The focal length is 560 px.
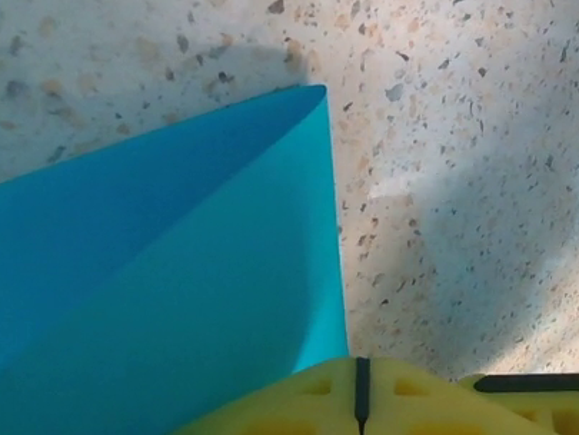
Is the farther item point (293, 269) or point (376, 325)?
point (376, 325)

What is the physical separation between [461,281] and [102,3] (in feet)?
0.374

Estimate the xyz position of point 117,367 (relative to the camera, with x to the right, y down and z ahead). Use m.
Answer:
(-0.020, 0.018, 0.070)

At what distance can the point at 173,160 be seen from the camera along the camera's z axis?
8.0 cm

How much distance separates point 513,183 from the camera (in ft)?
0.480

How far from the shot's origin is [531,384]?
0.130 metres

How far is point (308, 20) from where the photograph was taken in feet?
0.294

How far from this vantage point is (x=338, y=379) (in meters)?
0.082

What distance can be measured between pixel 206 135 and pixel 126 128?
11mm

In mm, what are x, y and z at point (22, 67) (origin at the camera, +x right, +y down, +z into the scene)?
(-32, -18, 70)

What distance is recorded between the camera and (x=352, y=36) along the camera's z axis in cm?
9.6

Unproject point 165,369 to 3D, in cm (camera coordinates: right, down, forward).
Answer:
(-1.6, 2.0, 7.7)

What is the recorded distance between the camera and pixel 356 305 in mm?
126

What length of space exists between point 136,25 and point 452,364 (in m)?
0.133

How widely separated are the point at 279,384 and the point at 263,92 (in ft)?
0.147

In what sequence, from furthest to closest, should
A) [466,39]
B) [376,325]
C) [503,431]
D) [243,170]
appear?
[376,325] → [466,39] → [243,170] → [503,431]

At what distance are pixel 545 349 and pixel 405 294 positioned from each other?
10.5 cm

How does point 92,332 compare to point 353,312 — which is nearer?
point 92,332

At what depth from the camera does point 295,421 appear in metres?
0.072

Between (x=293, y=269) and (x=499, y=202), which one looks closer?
(x=293, y=269)

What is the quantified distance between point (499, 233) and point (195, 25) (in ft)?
0.355

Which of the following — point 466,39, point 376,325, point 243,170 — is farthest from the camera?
point 376,325

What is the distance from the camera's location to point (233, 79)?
3.39 inches
